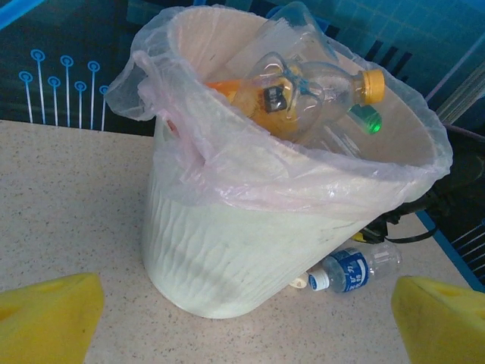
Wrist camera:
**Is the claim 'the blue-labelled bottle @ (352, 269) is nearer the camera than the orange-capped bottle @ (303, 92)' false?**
Yes.

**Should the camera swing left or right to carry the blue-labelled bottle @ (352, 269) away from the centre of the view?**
Left.

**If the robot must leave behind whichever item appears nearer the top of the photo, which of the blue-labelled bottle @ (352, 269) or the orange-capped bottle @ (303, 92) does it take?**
The blue-labelled bottle.

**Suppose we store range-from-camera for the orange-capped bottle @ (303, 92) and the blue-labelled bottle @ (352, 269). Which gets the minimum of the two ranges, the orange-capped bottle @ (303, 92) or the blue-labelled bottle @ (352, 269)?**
The orange-capped bottle.

